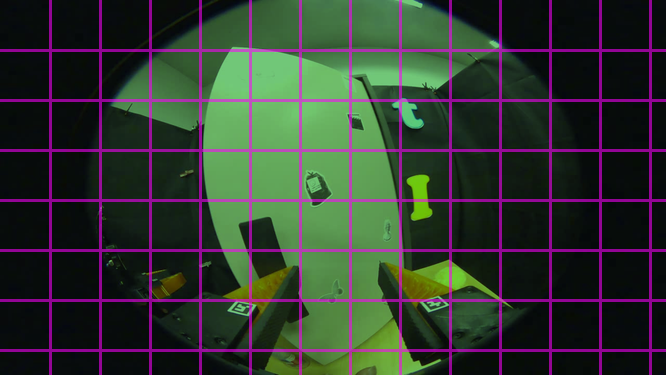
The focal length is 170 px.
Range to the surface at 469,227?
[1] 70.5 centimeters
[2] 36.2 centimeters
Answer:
2
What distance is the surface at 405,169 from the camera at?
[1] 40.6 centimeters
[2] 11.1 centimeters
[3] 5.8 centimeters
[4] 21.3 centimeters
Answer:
1
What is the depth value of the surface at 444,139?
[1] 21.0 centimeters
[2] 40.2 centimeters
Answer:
2
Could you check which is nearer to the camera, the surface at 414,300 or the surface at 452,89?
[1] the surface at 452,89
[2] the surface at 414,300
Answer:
2
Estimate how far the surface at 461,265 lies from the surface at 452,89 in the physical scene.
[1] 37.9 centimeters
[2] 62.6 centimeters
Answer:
2
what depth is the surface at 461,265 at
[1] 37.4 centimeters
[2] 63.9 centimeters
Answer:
1
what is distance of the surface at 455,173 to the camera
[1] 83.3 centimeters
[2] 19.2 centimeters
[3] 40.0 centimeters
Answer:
3
